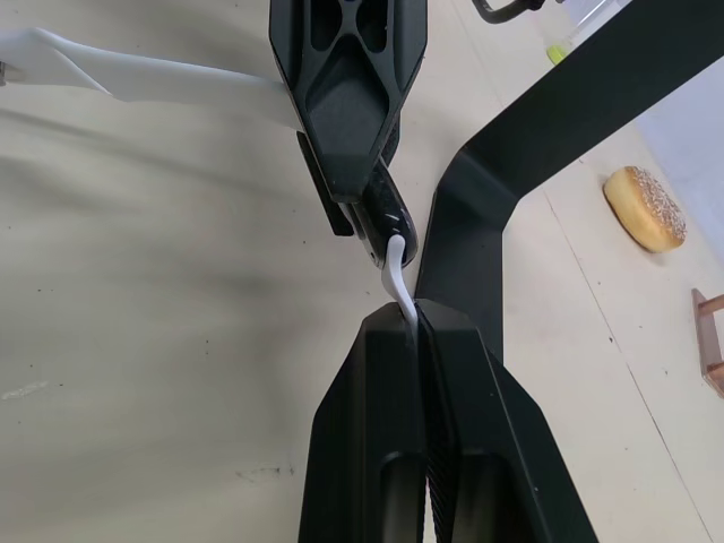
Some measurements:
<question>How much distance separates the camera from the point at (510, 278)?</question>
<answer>286 millimeters.</answer>
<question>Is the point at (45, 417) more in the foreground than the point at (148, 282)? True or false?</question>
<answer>True.</answer>
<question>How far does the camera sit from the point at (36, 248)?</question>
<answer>134 millimeters.</answer>
